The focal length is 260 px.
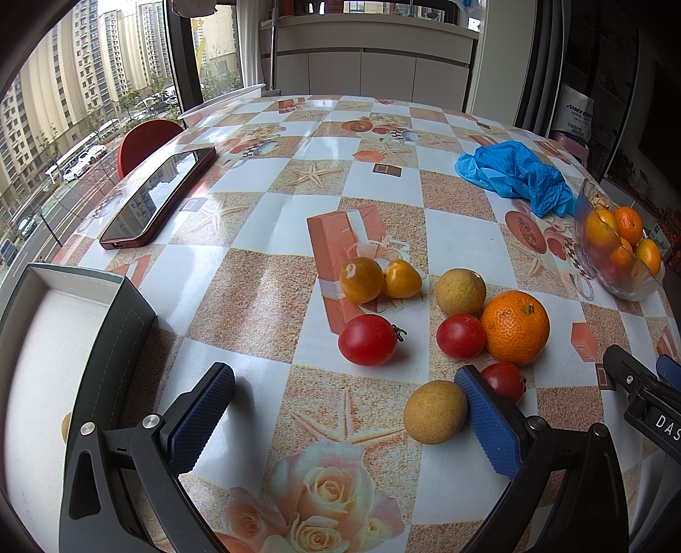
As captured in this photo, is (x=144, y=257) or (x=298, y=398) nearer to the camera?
(x=298, y=398)

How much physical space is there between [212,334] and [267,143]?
0.245 m

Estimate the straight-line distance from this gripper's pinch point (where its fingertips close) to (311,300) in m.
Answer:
0.034

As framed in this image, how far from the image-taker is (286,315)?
0.442 feet

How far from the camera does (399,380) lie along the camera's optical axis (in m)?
0.114

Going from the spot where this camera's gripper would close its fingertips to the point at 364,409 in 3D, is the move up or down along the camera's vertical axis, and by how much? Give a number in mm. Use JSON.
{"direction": "down", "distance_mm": 19}

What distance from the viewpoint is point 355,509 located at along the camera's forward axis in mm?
79

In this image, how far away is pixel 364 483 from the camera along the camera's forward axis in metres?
0.086

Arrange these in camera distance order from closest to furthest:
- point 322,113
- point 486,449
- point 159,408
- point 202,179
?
1. point 486,449
2. point 159,408
3. point 202,179
4. point 322,113

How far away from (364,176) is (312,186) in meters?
0.048

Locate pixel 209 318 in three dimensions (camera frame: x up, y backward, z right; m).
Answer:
(-0.017, -0.133, -0.074)

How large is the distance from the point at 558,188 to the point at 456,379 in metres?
0.240

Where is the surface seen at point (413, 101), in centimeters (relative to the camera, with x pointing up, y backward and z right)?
(104.4, -117.0, 39.6)

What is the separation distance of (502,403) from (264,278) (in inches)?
5.31

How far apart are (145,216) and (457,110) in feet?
5.180

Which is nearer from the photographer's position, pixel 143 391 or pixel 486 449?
pixel 486 449

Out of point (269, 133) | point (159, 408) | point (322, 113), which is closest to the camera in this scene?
point (159, 408)

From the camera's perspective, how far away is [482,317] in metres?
0.118

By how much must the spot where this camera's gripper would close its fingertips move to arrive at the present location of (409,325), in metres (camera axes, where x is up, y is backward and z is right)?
(0.015, -0.001, 0.035)

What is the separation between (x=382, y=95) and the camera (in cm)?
117.0

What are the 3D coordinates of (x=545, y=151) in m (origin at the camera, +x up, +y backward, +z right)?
(0.258, -0.335, 0.383)

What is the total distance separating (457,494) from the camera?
0.080 metres

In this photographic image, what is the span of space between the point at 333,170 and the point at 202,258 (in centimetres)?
13.9

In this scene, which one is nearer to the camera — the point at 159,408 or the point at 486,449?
the point at 486,449

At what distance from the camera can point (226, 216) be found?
18.6 cm

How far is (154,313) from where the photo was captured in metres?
0.131

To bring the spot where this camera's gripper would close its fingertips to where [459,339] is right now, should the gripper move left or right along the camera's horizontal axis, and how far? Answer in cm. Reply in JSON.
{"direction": "right", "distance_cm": 5.2}
